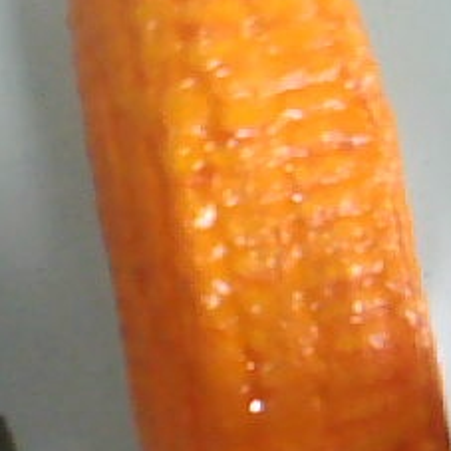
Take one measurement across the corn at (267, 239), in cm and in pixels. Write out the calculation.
Physical span ≈ 3.6 cm
Edges: (112, 266), (408, 216)
Span in pixels = √((408 − 112)² + (266 − 216)²) = 300 px
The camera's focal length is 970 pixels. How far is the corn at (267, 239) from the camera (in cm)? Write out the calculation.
Depth = focal length × physical span ÷ span in pixels = 970 × 3.6 ÷ 300 = 11.6 cm
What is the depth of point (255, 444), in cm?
10.7
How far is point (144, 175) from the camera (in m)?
0.111
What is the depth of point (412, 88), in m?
0.158
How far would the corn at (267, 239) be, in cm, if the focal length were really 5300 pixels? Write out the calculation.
Depth = focal length × physical span ÷ span in pixels = 5300 × 3.6 ÷ 300 = 63.6 cm
